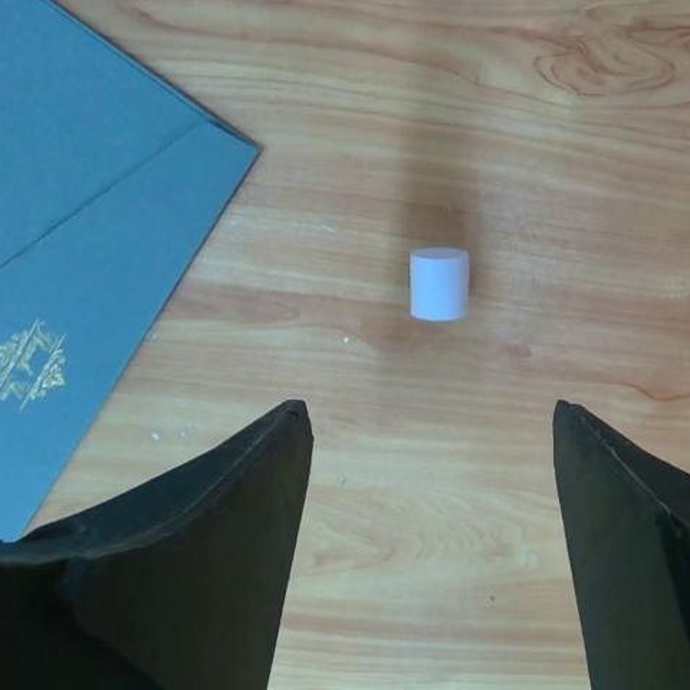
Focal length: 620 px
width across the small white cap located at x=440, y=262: 1.8 cm
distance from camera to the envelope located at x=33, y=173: 19.7 cm
